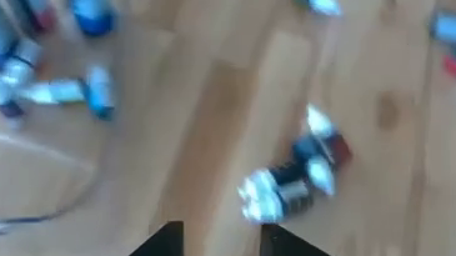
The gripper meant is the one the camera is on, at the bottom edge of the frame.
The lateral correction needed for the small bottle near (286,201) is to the right.
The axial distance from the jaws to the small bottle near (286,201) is 169 millimeters.
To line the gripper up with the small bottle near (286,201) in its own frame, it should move 57 millimeters right and 62 millimeters down.
